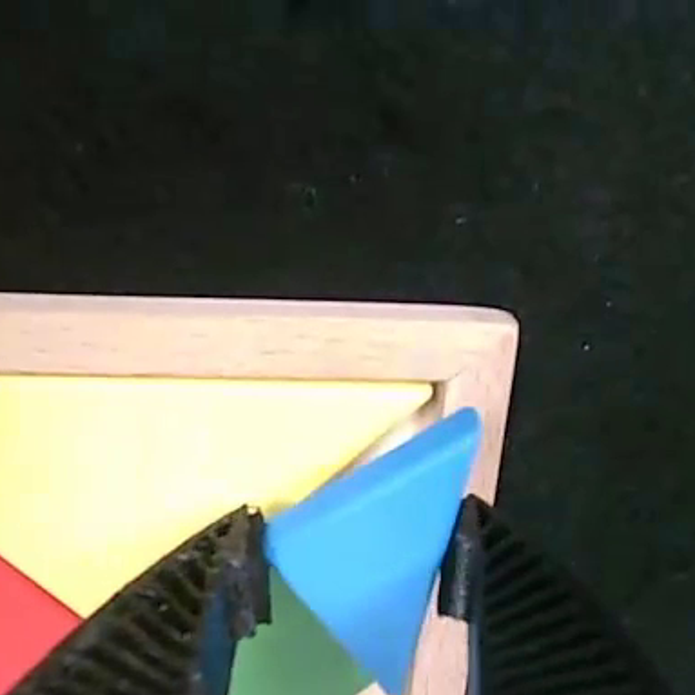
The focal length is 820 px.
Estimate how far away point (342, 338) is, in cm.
12.9
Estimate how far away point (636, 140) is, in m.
0.125
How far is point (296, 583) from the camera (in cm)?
11.9
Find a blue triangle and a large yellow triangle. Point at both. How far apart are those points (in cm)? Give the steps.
Blue triangle: at (358, 548), depth ≈ 11.9 cm
Large yellow triangle: at (82, 476), depth ≈ 13.5 cm
Offset in the image plane ≈ 4.6 cm
Depth offset = 13.5 − 11.9 = 1.6 cm
Distance = √(offset in the image plane² + depth offset²) = √(4.6² + 1.6²) = 4.9 cm
